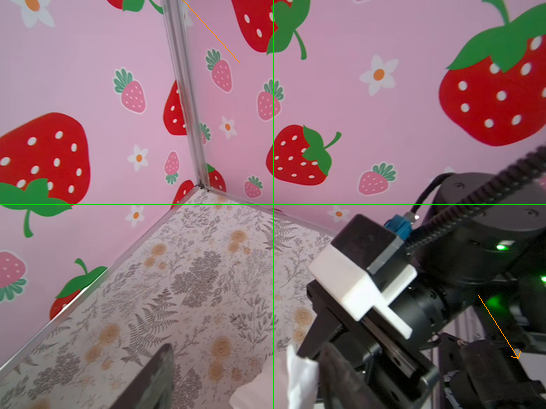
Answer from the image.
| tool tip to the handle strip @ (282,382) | 1.9 cm |
